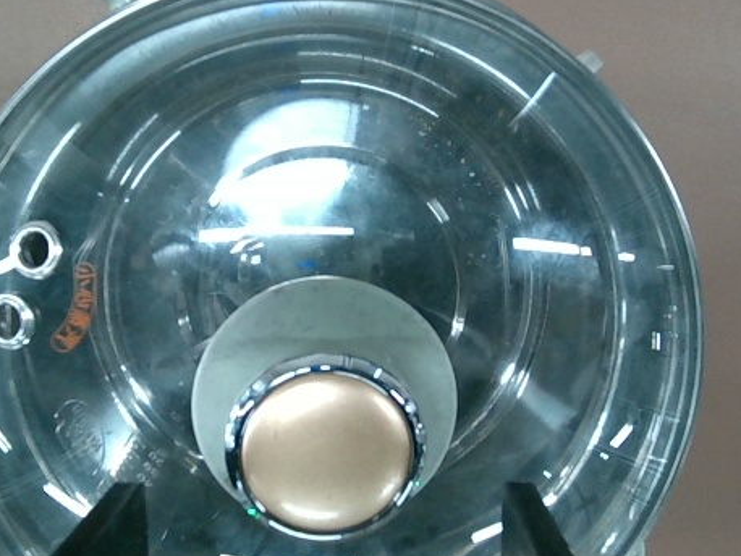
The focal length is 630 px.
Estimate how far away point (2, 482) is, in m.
0.200
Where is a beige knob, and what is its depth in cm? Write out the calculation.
Pixel: (329, 440)
Opposite edges: (241, 452), (413, 452)
Size in pixels = 413 - 241 = 172 px
True size ≈ 3.8 cm
Depth = focal length · true size / size in pixels = 630 · 3.8 / 172 = 13.9 cm
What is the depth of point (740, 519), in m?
0.379
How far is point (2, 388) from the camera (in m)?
0.201
